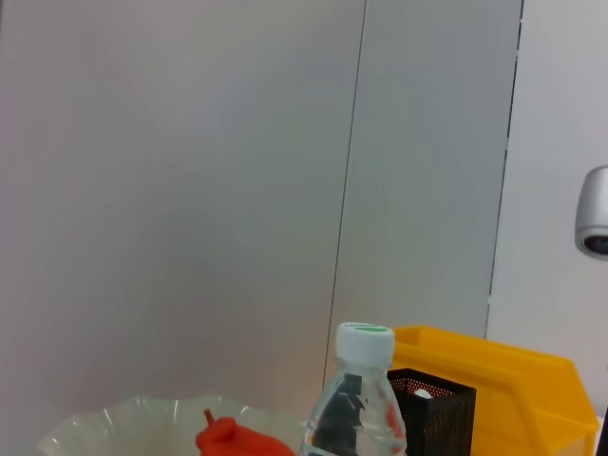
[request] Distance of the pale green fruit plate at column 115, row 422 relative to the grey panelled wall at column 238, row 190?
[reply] Approximately 244 millimeters.
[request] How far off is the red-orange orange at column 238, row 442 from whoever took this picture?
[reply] It's about 447 millimeters away.
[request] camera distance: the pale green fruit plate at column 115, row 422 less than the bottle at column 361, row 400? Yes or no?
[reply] no
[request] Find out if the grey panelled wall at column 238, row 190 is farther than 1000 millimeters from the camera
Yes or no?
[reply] no
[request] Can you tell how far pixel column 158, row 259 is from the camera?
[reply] Around 533 millimeters.
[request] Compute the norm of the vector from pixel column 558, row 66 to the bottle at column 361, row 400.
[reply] Somewhere around 827 millimeters.
